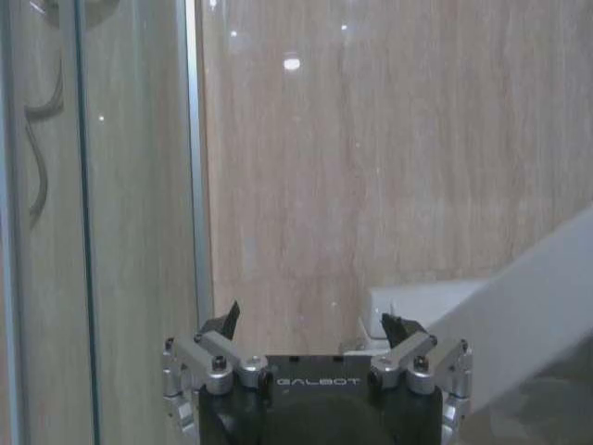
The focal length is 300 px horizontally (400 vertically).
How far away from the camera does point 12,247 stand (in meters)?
0.298

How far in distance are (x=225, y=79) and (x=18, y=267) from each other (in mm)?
531

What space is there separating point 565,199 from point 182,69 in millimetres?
928

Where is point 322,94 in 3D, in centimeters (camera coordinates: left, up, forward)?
(-5.2, 24.1, 73.1)

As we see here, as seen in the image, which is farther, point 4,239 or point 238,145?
point 238,145

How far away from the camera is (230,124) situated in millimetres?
724

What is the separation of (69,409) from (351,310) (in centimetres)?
52.5

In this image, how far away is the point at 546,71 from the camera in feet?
2.376

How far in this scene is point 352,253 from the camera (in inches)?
27.84

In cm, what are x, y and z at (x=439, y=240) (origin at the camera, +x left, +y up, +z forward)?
(-33.0, -2.5, 71.7)

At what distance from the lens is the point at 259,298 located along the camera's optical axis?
0.701 m

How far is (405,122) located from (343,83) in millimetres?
166

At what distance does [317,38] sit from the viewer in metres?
0.739

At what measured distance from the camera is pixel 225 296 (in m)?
0.701

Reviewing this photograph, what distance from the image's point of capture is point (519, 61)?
72.8cm

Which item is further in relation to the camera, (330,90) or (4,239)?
(330,90)

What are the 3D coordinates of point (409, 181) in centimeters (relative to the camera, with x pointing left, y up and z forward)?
(-25.7, 8.1, 71.8)

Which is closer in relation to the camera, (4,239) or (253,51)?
(4,239)

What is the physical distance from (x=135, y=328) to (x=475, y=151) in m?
0.782

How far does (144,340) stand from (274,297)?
10.84 inches

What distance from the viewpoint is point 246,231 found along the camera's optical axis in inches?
27.94
